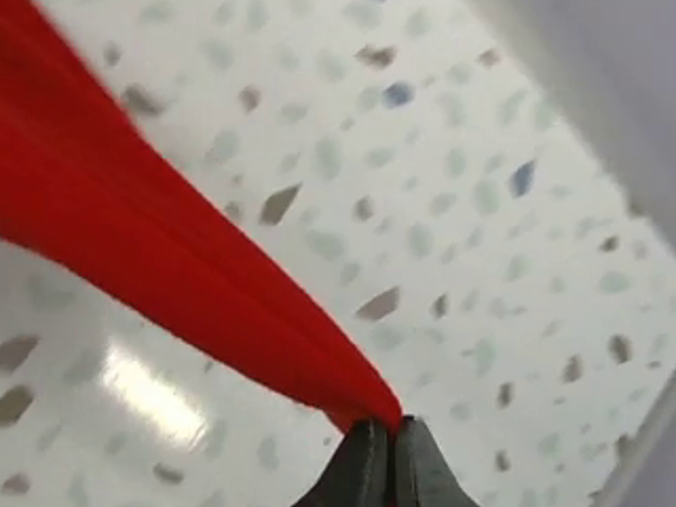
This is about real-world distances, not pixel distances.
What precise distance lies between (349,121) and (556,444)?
221mm

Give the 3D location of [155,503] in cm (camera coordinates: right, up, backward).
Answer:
(-8.5, -11.6, -38.3)

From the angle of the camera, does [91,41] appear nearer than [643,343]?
Yes

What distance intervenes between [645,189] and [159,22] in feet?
1.009

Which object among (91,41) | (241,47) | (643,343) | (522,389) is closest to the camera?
(91,41)

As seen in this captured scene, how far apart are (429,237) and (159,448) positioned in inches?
7.05

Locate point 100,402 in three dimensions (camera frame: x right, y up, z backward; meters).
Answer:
(-0.107, -0.067, -0.378)

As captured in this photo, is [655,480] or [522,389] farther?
[655,480]

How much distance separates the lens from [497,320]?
0.467m

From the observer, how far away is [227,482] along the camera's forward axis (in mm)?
397

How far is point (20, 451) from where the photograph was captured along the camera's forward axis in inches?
14.26

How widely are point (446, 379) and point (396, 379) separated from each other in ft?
0.103

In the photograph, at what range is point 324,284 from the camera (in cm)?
42.6

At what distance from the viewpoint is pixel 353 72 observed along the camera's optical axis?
442 mm

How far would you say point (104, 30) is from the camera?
1.290 feet

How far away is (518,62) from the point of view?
485mm

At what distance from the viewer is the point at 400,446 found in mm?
127

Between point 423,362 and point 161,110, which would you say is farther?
point 423,362

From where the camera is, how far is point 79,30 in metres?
0.389

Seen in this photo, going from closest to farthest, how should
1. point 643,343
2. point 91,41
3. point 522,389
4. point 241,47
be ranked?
point 91,41 → point 241,47 → point 522,389 → point 643,343

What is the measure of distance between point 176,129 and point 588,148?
0.812 feet

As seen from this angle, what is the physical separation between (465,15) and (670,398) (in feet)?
0.923

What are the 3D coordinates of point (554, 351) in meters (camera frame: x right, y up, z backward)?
(0.128, -0.058, -0.481)
